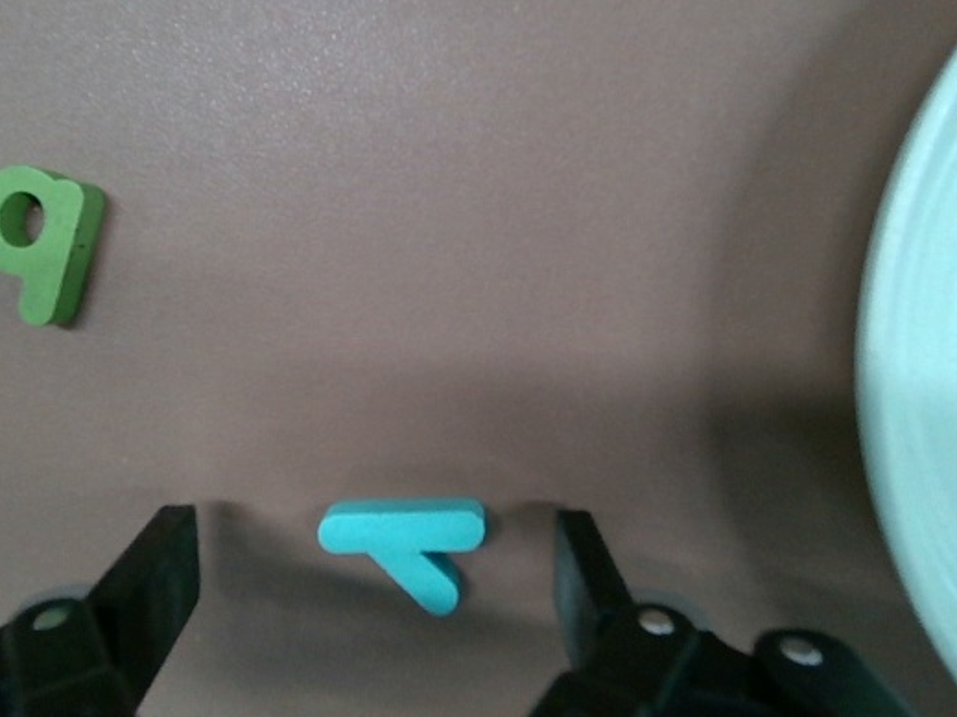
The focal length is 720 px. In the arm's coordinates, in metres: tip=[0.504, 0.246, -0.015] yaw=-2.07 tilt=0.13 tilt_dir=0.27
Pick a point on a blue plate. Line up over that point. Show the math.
Blue plate: pixel (937, 293)
Spot straight below the gripper: (381, 537)
Offset right in the image ~ 0.107 m
Offset up in the image ~ 0.056 m
Image right, in the arm's axes = (cos(yaw), sin(yaw)) = (cos(-2.07), sin(-2.07)) = (-0.479, -0.878)
Image up, in the arm's axes = (-sin(yaw), cos(yaw)) = (0.878, -0.479)
Move = offset right * image right + offset up * image up = 0.107 * (-0.479, -0.878) + 0.056 * (0.878, -0.479) = (-0.002, -0.121) m
New position = tip + move = (0.504, 0.246) + (-0.002, -0.121) = (0.502, 0.125) m
Length of the move = sqrt((-0.002)**2 + (-0.121)**2) = 0.121 m
Lined up already (within 0.02 m)? 0.121 >= 0.02, so no
